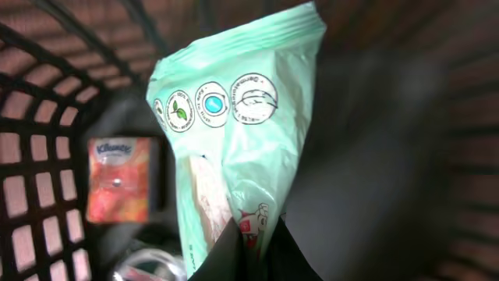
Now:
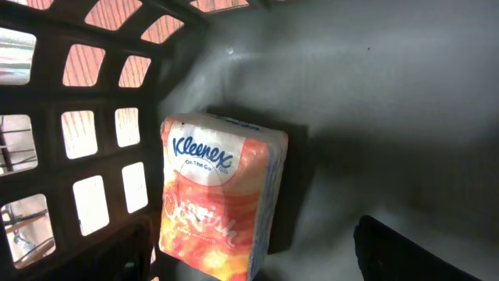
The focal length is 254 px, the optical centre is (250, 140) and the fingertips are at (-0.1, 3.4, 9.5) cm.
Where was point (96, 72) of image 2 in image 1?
[50, 115]
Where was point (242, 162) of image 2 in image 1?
[137, 148]
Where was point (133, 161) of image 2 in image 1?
[67, 168]
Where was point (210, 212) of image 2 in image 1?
[123, 177]
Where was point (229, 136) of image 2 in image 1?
[129, 138]
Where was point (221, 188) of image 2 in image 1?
[127, 163]
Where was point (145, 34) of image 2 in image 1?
[78, 97]
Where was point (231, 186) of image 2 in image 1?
[132, 161]
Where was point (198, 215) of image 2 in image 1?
[114, 183]
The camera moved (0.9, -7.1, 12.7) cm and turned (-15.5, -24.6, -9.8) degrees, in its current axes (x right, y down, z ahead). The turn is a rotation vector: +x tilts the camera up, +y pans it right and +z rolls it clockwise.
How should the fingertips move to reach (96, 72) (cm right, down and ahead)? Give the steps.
Match in image 1: (50, 115)
Lens distortion: small
Without the rotation = (50, 115) rotated by (15.5, 24.6, 9.8) degrees = (192, 32)
Disparity in x = 192 − 96 = 96 px
Pixels from centre = 192 − 250 = -58 px
Depth = (focal length × move right − pixels from centre × move ahead) / disparity = (254 × 0.9 − (-58) × 12.7) / 96 = (228.6 − (-736.6)) / 96 = 965.2 / 96 = 10.1 cm
Right of the camera = (x − centre x) × depth / focal length = (96 − 250) × 10.1 / 254 = -6.1 cm
Down from the camera = (y − centre y) × depth / focal length = (72 − 140) × 10.1 / 254 = -2.7 cm
From the fingertips = (right, down, depth) − fingertips = (-6.1, -2.7, 10.1) − (-0.1, 3.4, 9.5) = (-6.0, -6.1, 0.6) cm
If I closed now, would that point be between the fingertips? no
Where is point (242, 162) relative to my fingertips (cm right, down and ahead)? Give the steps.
Match in image 1: (137, 148)
Lens distortion: small
Without the rotation = (137, 148) rotated by (15.5, 24.6, 9.8) degrees = (257, 70)
Disparity in y = 70 − 162 = -92 px
Pixels from centre = 70 − 140 = -70 px
Depth = (focal length × move down − pixels from centre × move ahead) / disparity = (254 × (-7.1) − (-70) × 12.7) / (-92) = (-1803.4 − (-889)) / (-92) = -914.4 / (-92) = 9.9 cm
Right of the camera = (x − centre x) × depth / focal length = (242 − 250) × 9.9 / 254 = -0.3 cm
Down from the camera = (y − centre y) × depth / focal length = (162 − 140) × 9.9 / 254 = 0.9 cm
From the fingertips = (right, down, depth) − fingertips = (-0.3, 0.9, 9.9) − (-0.1, 3.4, 9.5) = (-0.2, -2.5, 0.4) cm
If I closed now, would that point be between the fingertips? no
